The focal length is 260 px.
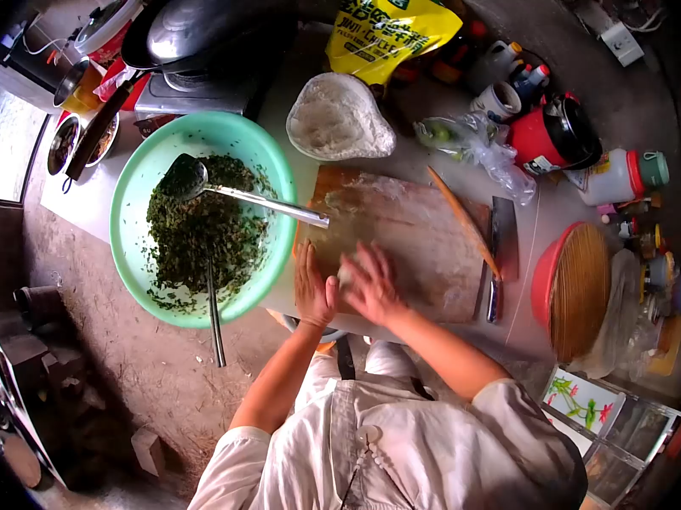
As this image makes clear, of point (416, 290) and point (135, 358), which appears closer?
point (416, 290)

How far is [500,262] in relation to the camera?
1.854 ft

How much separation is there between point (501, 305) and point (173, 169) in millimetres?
803

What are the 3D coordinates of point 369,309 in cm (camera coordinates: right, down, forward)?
(5.0, 9.3, 44.1)

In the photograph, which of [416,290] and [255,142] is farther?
[416,290]

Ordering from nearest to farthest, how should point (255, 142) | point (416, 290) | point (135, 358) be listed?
point (255, 142) < point (416, 290) < point (135, 358)

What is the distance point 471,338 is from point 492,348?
0.093 meters

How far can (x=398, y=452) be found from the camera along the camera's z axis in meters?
0.203

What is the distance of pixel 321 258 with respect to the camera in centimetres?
49.8

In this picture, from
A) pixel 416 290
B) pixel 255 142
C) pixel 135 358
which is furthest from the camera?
pixel 135 358

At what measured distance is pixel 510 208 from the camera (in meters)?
0.562

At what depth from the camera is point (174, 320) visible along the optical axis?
0.367 metres

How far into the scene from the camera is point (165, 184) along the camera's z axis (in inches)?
16.55

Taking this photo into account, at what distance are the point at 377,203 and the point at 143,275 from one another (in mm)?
491

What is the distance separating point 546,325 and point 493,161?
0.393 metres

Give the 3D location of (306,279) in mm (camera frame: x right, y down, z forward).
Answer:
(-59, 43, 448)

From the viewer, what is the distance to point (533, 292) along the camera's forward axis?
0.569m

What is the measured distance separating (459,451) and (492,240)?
0.512m

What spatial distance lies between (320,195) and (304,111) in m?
0.167

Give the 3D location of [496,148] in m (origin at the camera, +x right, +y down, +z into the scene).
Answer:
(0.325, -0.222, 0.441)

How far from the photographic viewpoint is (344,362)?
508mm

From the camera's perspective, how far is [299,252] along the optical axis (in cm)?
46.1
